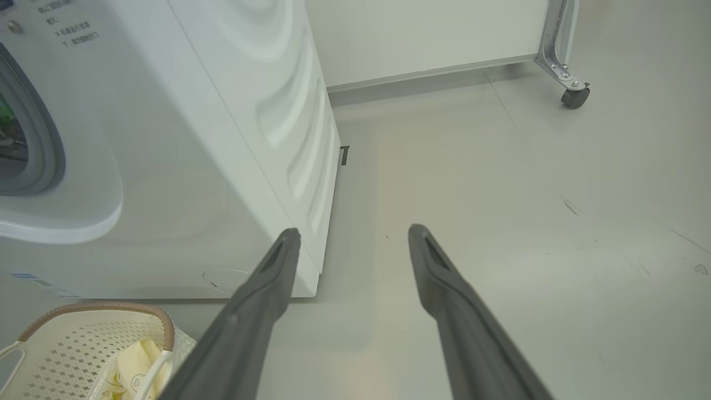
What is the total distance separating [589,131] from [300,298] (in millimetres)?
732

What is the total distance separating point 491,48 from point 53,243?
3.146ft

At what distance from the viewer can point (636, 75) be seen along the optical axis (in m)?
0.73

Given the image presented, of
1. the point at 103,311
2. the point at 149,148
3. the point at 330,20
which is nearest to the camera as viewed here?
the point at 149,148

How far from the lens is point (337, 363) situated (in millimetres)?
401

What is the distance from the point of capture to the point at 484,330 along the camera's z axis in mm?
65

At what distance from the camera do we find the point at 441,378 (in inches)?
14.24

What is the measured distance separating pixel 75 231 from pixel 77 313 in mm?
145

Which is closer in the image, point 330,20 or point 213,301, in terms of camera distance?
point 213,301

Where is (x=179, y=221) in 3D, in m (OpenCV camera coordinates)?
(-0.201, 0.026, 0.306)

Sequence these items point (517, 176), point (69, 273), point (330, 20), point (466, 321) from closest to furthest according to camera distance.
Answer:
point (466, 321) < point (69, 273) < point (517, 176) < point (330, 20)

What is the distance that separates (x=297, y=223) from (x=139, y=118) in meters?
0.23

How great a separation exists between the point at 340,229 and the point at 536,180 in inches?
16.34

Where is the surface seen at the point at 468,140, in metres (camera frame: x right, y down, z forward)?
(0.275, -0.144, 0.677)

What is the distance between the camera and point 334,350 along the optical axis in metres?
0.41

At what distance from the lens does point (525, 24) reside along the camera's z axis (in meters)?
0.68

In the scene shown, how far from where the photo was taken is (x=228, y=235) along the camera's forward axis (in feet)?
1.06

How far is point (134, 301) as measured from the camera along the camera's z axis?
1.748 ft

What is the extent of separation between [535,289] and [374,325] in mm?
254

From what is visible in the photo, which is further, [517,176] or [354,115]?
[354,115]

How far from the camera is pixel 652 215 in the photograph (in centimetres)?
46.1

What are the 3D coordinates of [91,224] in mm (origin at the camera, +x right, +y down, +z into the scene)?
(-348, 33, 347)
